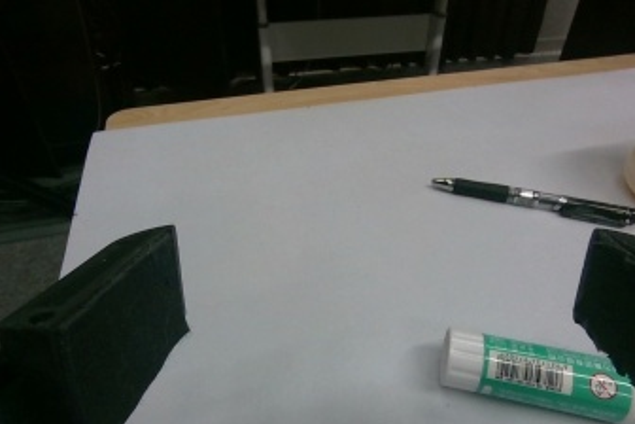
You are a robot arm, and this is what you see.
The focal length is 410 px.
What's the grasp width for the green barcoded label near (547, 371)? Answer in inches.
Answer: about 0.9 in
Distance from the green barcoded label near (547, 371) to the black pen near (537, 199)? Answer in inches.
Answer: about 6.1 in
Sanity check: how long is the green barcoded label near (547, 371) really? Answer in inches.
Answer: about 2.2 in
